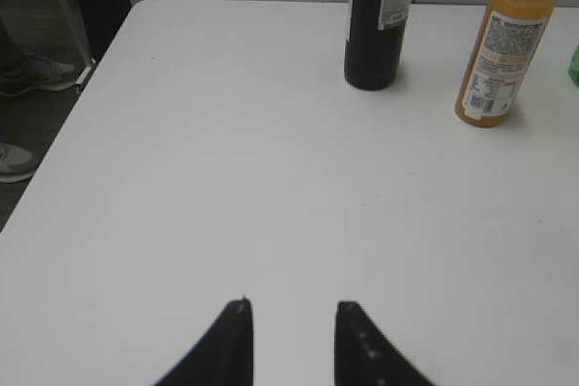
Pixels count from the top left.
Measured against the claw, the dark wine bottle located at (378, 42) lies right.
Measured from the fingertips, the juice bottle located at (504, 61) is 390 mm away.
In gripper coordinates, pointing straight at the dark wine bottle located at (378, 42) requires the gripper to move up.
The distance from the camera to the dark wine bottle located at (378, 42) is 477 mm.
